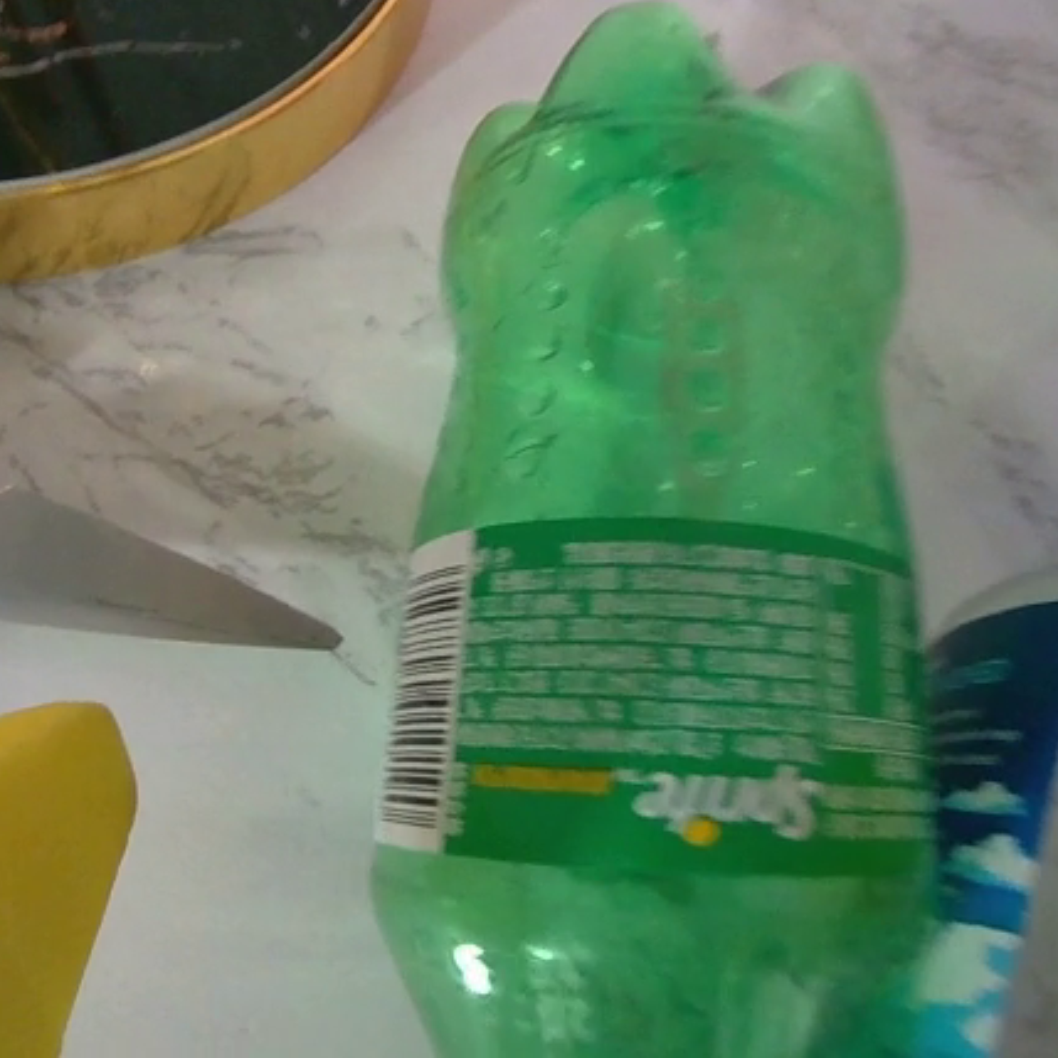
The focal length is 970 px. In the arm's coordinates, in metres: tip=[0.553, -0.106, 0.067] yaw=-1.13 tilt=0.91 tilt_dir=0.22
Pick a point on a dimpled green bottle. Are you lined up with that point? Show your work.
Dimpled green bottle: at (667, 590)
Going straight down, the gripper lands at: (610, 762)
Gap right in the image ≈ 0.001 m
Gap up in the image ≈ 0.015 m
Image right, in the arm's axes = (cos(yaw), sin(yaw)) = (cos(-1.13), sin(-1.13)) = (0.427, -0.904)
Image up, in the arm's axes = (-sin(yaw), cos(yaw)) = (0.904, 0.427)
Move = gap right × image right + gap up × image up = 0.001 × (0.427, -0.904) + 0.015 × (0.904, 0.427) = (0.014, 0.006) m
New position = tip + move = (0.553, -0.106) + (0.014, 0.006) = (0.567, -0.100) m
Distance to move = √(0.014² + 0.006²) = 0.015 m
Lined up (within 0.02 m)? 0.015 < 0.02, so yes
